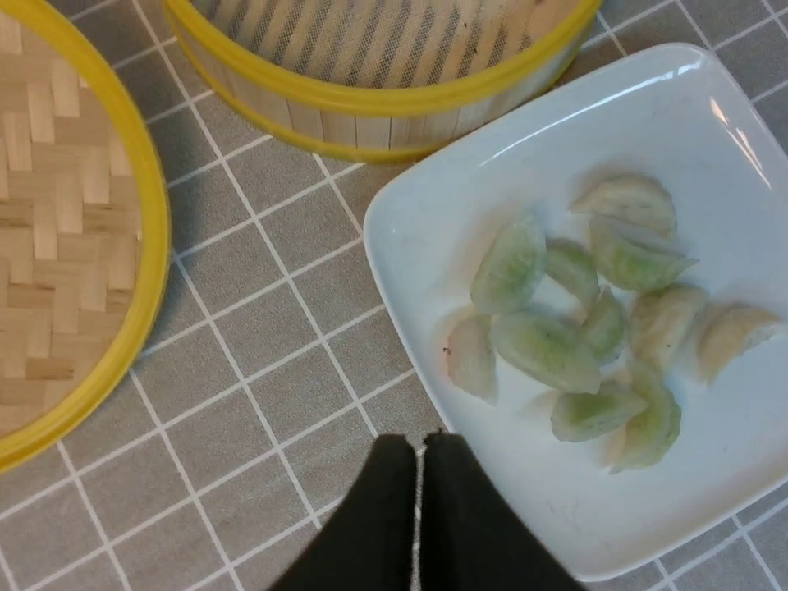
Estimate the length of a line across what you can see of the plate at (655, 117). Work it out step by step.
True size ≈ 24.1 cm
Opposite edges: (510, 114), (752, 500)
Size in the image = √((752 − 510)² + (500 − 114)²) = 456 px
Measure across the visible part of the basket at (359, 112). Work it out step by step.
True size ≈ 19.1 cm
Opposite edges: (206, 81), (555, 81)
Size in the image = 555 − 206 = 349 px
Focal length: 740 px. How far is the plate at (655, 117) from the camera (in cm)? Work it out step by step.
Depth = focal length × true size / size in the image = 740 × 24.1 / 456 = 39.1 cm
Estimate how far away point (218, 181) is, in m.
0.42
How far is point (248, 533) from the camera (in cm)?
37.8
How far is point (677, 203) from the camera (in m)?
0.42
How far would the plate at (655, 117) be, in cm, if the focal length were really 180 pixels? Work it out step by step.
Depth = focal length × true size / size in the image = 180 × 24.1 / 456 = 9.5 cm
